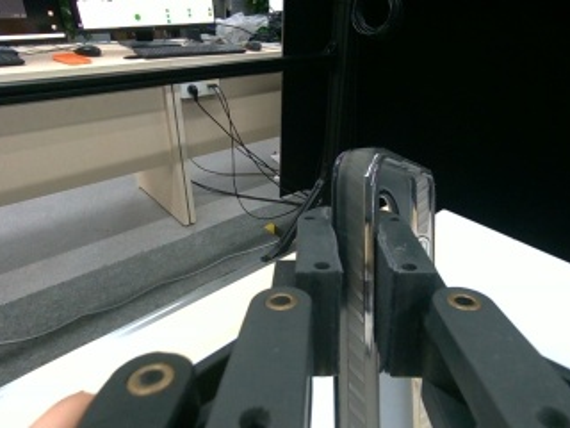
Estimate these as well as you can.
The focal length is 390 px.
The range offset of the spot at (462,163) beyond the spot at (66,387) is 0.754 metres.
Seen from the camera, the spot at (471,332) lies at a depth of 0.059 metres.
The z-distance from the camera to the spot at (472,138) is 1.104 metres.
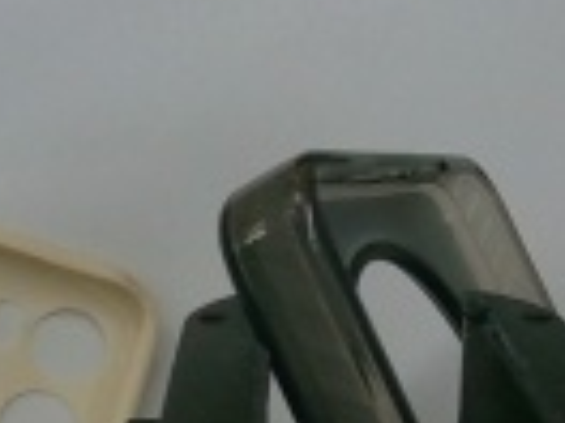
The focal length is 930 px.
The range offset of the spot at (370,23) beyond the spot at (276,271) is 0.194 metres.
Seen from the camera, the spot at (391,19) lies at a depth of 0.288 metres.
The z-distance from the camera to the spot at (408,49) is 0.284 metres.
